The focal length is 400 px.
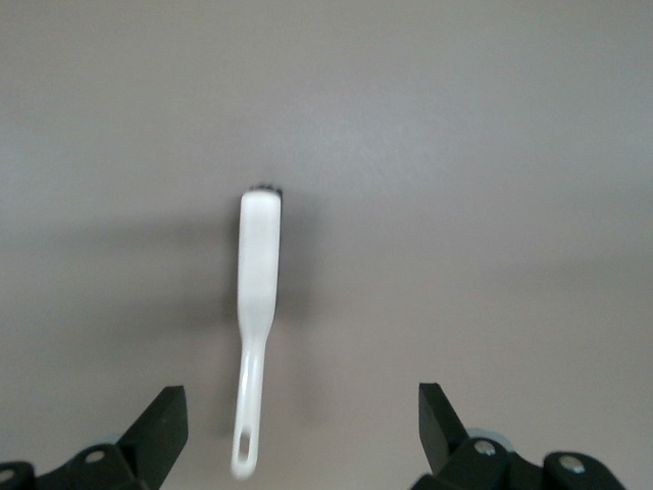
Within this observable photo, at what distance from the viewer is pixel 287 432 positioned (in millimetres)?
466

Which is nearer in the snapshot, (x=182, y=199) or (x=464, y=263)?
(x=182, y=199)

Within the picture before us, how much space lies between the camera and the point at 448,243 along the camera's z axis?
1.452 ft

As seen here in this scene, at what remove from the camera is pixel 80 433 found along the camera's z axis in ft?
1.462

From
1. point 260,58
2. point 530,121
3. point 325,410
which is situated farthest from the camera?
point 325,410

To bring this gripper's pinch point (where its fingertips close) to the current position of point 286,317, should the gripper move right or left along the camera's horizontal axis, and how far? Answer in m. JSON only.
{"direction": "left", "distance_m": 0.037}

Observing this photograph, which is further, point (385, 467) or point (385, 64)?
point (385, 467)

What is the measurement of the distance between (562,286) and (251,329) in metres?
0.361

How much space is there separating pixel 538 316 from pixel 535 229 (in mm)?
106

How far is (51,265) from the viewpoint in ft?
1.351

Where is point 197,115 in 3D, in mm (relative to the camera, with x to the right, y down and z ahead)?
(-133, -132, 397)

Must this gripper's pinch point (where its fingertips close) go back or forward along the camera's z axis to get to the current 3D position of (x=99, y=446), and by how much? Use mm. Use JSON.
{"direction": "back", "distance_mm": 58}

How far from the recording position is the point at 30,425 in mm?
440

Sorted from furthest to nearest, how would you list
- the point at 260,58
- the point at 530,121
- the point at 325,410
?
the point at 325,410, the point at 530,121, the point at 260,58

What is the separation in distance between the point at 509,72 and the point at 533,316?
277 mm

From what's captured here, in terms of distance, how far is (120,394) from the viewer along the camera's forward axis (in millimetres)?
442

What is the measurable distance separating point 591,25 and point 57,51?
1.775 feet

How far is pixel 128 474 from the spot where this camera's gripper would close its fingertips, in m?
0.078

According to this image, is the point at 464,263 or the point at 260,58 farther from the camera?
the point at 464,263

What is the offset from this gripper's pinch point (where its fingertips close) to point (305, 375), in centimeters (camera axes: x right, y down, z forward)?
(-1.6, 8.9, 29.3)

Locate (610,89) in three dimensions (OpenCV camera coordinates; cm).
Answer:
(30.8, -17.2, 42.7)

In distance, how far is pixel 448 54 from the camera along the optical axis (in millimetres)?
406

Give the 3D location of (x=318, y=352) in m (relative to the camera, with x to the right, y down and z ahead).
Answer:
(-0.012, 0.122, 0.454)

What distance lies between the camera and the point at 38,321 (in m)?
0.421

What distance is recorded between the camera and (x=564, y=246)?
0.454 meters

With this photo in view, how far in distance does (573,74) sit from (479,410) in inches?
15.75

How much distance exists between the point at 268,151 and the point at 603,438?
55.0 centimetres
